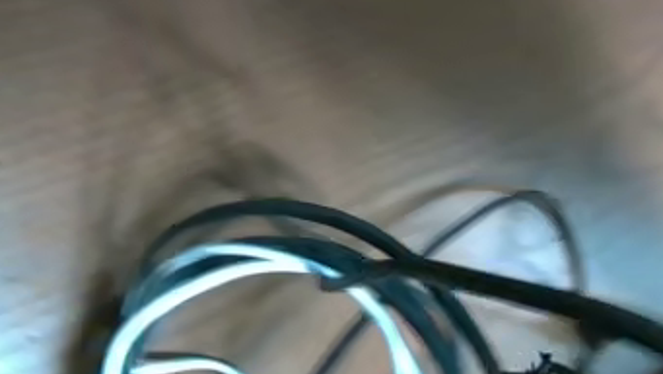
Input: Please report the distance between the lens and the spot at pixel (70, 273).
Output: The camera is 18.9 cm from the spot at pixel (70, 273).
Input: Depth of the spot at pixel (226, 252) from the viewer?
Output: Roughly 20.0 cm from the viewpoint.
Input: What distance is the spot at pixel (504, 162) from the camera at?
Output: The spot at pixel (504, 162) sits about 34.4 cm away.
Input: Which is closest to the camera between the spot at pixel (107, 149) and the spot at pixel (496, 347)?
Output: That would be the spot at pixel (107, 149).
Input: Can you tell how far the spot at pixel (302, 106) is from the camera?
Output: Approximately 24.7 cm.
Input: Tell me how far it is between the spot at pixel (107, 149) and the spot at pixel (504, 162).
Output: Roughly 21.9 cm in a straight line.
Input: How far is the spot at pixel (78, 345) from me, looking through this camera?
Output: It's about 19.3 cm away.
